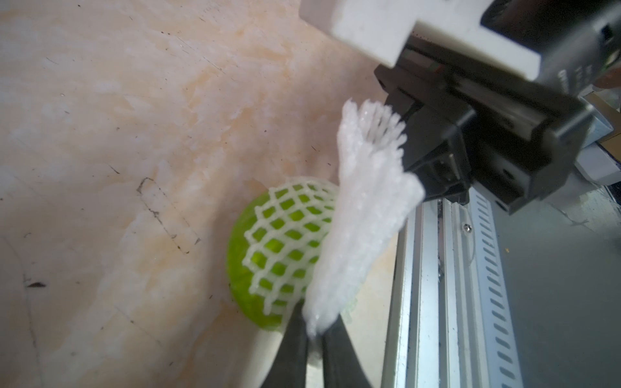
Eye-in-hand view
Given the point at (503, 244) and the point at (425, 242), return the one closer to the camera. -> The point at (425, 242)
Need depth of the point at (57, 81) from the camera. -> 0.154 meters
What is the distance between the point at (517, 124) and the point at (539, 67), measured point to point? -> 0.027 meters
whether the point at (517, 124) is farther from the viewer than the point at (488, 218)
Write 1 for yes and 0 for no. -> 0
Under 0.4 meters from the camera, the point at (481, 211)? Write 1 for yes and 0 for no. -> 1
Need depth of the point at (539, 67) from the camera. -> 0.093 meters
Distance of the point at (425, 242) relative to the point at (481, 211)? -> 0.120 meters
